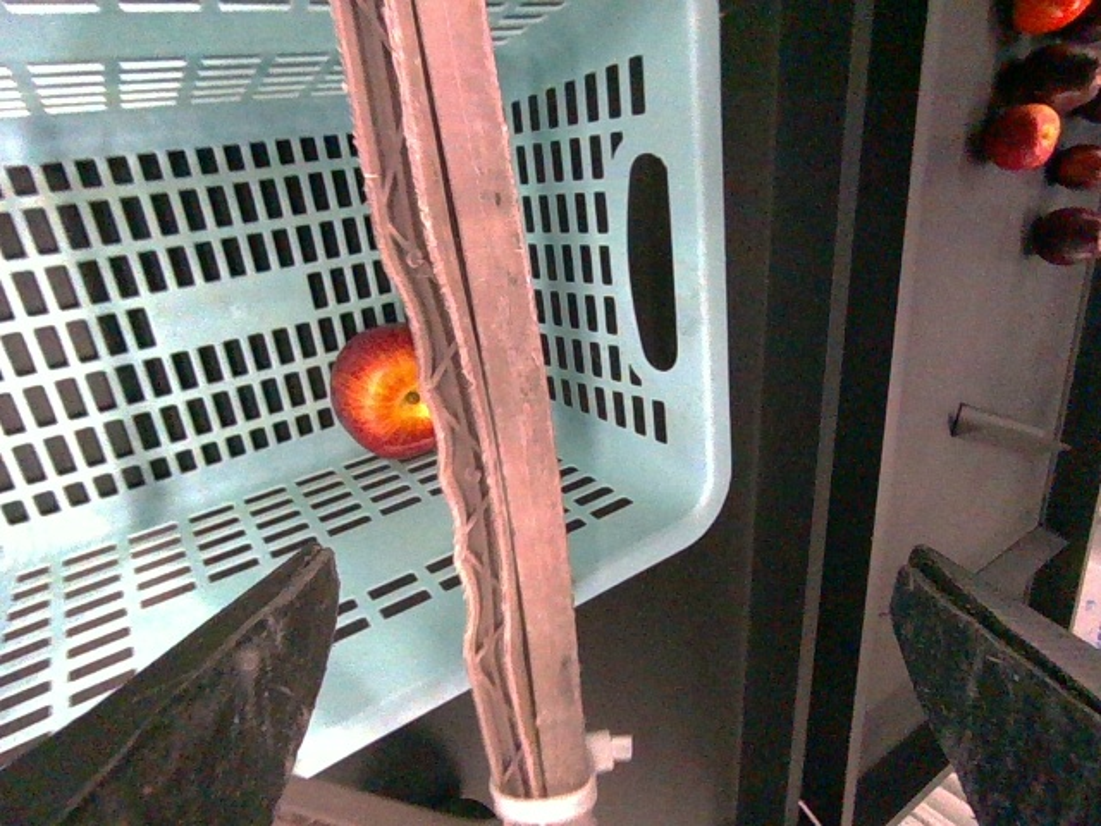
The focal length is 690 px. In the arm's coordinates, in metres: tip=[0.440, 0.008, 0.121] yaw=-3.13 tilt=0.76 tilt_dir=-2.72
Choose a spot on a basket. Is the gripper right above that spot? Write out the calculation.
Basket: at (193, 271)
Going straight down, the gripper lands at: (126, 321)
Offset right in the image ≈ 0.033 m
Offset up in the image ≈ 0.026 m
Image right, in the arm's axes = (cos(yaw), sin(yaw)) = (cos(-3.13), sin(-3.13)) = (-1.000, -0.012)
Image up, in the arm's axes = (-sin(yaw), cos(yaw)) = (0.012, -1.000)
Move = offset right · image right + offset up · image up = 0.033 · (-1.000, -0.012) + 0.026 · (0.012, -1.000) = (-0.033, -0.026) m
Goal = tip + move = (0.440, 0.008) + (-0.033, -0.026) = (0.407, -0.018) m
Distance to move = √((-0.033)² + (-0.026)²) = 0.042 m
Lined up (within 0.02 m)? 0.042 ≥ 0.02, so no
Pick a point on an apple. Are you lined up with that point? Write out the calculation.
Apple: at (381, 408)
Going straight down, the gripper lands at: (126, 321)
Offset right in the image ≈ 0.113 m
Offset up in the image ≈ -0.050 m
Image right, in the arm's axes = (cos(yaw), sin(yaw)) = (cos(-3.13), sin(-3.13)) = (-1.000, -0.012)
Image up, in the arm's axes = (-sin(yaw), cos(yaw)) = (0.012, -1.000)
Move = offset right · image right + offset up · image up = 0.113 · (-1.000, -0.012) + (-0.050) · (0.012, -1.000) = (-0.114, 0.049) m
Goal = tip + move = (0.440, 0.008) + (-0.114, 0.049) = (0.326, 0.057) m
Distance to move = √((-0.114)² + 0.049²) = 0.124 m
Lined up (within 0.02 m)? 0.124 ≥ 0.02, so no
